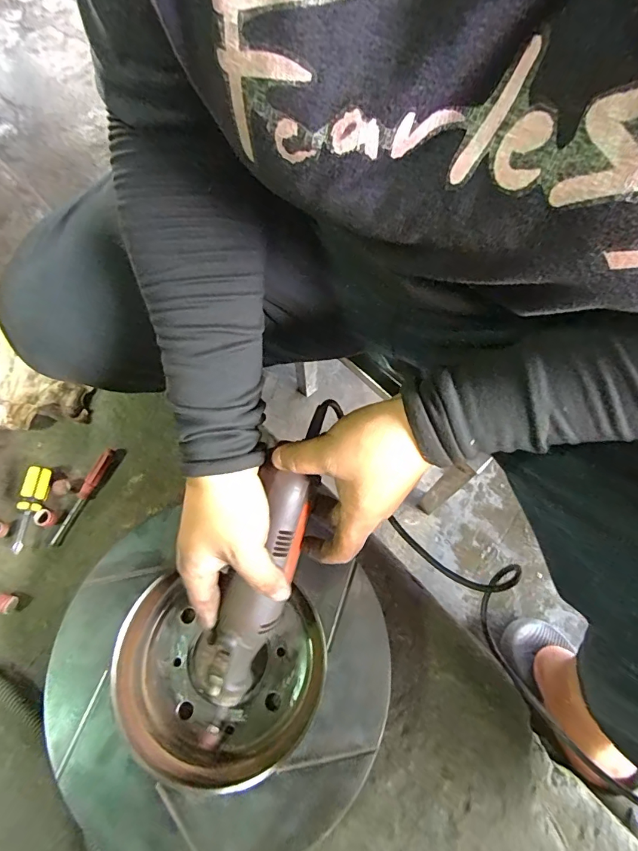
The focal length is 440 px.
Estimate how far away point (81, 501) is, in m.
0.423
